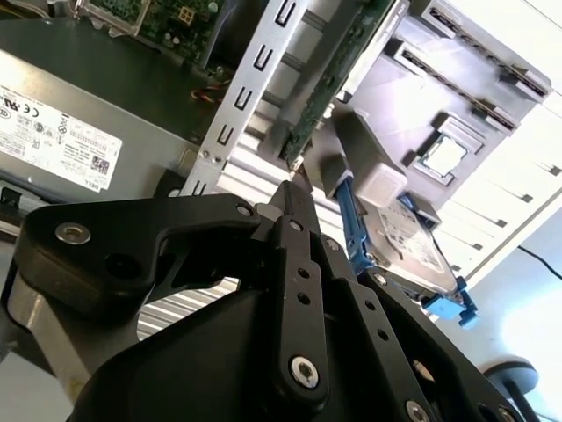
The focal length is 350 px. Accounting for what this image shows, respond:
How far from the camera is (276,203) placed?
0.15 meters

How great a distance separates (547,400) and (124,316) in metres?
2.77

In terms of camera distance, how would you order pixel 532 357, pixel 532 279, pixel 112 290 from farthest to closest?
pixel 532 357
pixel 532 279
pixel 112 290

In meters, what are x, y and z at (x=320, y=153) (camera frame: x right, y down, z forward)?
(0.043, -0.060, 0.365)

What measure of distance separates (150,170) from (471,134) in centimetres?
30.5

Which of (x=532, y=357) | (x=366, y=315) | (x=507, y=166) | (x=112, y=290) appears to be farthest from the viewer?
(x=532, y=357)

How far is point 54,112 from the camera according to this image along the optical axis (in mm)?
196

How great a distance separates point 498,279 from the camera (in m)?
1.52

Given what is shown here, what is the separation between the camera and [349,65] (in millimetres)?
257

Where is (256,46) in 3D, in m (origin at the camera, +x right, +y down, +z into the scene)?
(-0.011, -0.078, 0.163)

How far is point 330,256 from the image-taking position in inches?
4.56

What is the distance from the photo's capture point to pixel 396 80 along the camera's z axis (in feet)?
1.07

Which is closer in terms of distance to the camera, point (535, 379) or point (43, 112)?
point (43, 112)

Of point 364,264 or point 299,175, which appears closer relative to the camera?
point 364,264

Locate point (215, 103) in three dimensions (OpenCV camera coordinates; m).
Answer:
(-0.051, -0.083, 0.270)

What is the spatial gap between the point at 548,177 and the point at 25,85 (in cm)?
48.3

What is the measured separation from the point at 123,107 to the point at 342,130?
212mm

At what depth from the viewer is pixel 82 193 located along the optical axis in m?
0.22

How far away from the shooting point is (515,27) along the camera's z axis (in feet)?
1.01

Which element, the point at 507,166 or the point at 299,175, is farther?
the point at 507,166

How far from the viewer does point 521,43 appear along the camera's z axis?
12.38 inches

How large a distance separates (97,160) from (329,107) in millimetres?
167

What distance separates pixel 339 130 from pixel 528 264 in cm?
153.9
